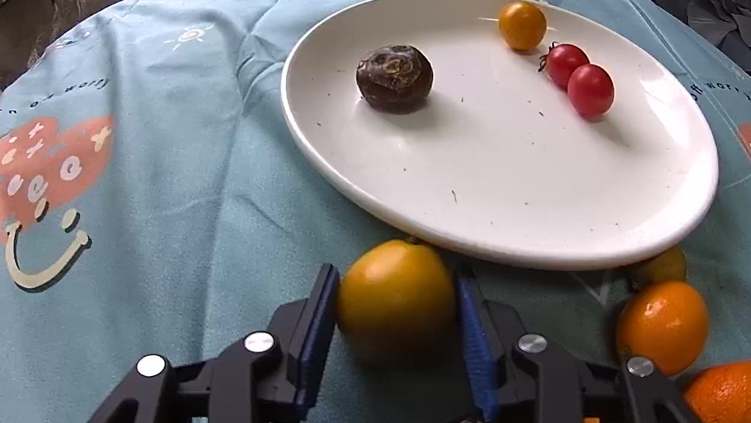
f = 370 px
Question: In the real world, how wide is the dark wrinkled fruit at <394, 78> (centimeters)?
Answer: 4.2 centimetres

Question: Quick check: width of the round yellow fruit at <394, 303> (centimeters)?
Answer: 3.8 centimetres

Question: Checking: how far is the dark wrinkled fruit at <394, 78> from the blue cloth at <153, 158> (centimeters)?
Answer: 14.0 centimetres

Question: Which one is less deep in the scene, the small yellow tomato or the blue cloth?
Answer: the blue cloth

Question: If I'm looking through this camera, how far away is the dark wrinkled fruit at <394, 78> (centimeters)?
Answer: 19.3 centimetres

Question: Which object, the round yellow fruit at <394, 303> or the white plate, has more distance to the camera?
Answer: the white plate

